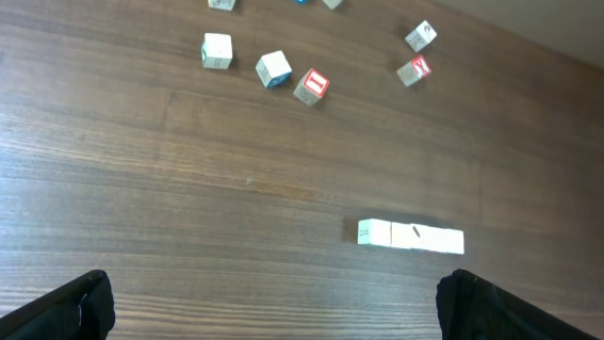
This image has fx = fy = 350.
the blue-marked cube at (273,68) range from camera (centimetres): 42
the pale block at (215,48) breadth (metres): 0.04
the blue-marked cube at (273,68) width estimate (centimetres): 4
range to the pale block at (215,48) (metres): 0.40
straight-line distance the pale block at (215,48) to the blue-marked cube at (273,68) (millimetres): 72
